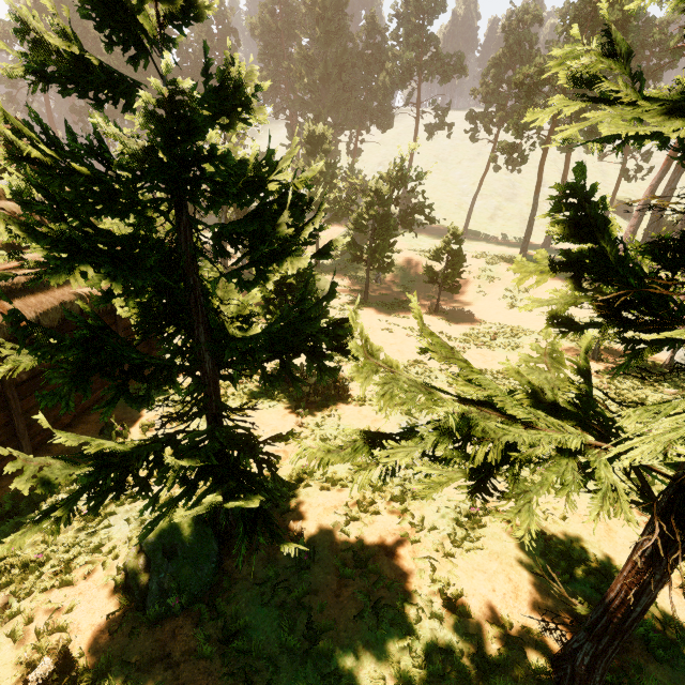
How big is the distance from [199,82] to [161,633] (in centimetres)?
6587

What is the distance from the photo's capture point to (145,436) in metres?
9.52

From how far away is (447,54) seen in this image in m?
39.9

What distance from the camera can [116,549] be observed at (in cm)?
632

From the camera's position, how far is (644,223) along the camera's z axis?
185 ft

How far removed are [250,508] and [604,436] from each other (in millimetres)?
4630

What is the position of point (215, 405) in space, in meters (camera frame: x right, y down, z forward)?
(-2.05, 1.01, 5.52)

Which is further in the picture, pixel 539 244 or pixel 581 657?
pixel 539 244

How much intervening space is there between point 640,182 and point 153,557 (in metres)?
100

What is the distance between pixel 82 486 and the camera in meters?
4.53

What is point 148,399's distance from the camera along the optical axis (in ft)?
14.3

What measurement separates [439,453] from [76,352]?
923cm

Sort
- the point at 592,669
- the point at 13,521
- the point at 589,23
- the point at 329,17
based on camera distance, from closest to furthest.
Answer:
the point at 592,669 < the point at 13,521 < the point at 589,23 < the point at 329,17

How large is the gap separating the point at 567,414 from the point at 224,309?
5.90 meters

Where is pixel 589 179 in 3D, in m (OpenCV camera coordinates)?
(51.50, -34.07, 71.50)

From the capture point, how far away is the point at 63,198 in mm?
3641

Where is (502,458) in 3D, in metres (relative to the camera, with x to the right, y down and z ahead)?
(1.51, 1.10, 3.23)

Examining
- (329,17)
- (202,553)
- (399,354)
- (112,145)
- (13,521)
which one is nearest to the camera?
(202,553)

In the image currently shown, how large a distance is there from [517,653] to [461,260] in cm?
2161

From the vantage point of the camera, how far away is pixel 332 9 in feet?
142

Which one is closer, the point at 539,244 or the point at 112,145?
the point at 539,244

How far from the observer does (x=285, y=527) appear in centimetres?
681
